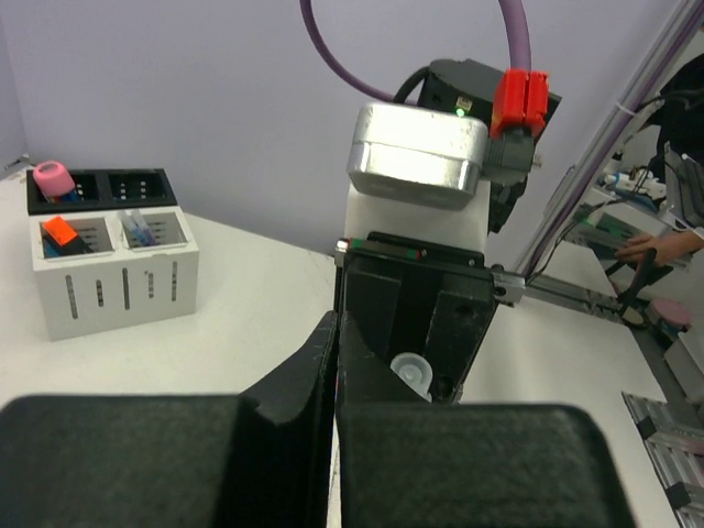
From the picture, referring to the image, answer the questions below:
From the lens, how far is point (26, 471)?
31 mm

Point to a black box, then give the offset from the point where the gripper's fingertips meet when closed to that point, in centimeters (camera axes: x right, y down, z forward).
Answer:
(110,186), offset (-36.8, -14.7, 49.5)

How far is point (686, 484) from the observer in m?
0.643

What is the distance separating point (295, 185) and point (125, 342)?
0.413 m

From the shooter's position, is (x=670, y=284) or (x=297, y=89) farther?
(x=670, y=284)

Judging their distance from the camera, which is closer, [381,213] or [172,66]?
[381,213]

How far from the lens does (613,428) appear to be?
71.6cm

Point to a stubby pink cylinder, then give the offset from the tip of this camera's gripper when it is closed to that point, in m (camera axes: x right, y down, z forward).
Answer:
(51, 176), offset (-0.424, -0.152, 0.447)

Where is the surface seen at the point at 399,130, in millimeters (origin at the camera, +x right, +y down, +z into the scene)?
(13, -43, 133)

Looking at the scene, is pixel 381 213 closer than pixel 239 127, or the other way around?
pixel 381 213

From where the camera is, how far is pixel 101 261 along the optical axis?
0.526 meters

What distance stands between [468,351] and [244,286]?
0.620 metres

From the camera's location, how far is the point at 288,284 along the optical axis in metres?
0.776

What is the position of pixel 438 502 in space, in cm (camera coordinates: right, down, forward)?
(0.6, 1.6, 3.0)

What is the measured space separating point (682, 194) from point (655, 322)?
2383 millimetres

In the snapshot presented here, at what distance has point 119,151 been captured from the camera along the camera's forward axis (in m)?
0.849

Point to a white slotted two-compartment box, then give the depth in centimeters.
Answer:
(116, 288), 56.1 centimeters

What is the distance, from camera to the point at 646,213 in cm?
74.7

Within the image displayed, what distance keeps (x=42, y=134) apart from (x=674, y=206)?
3.632ft

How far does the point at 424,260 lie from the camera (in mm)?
173
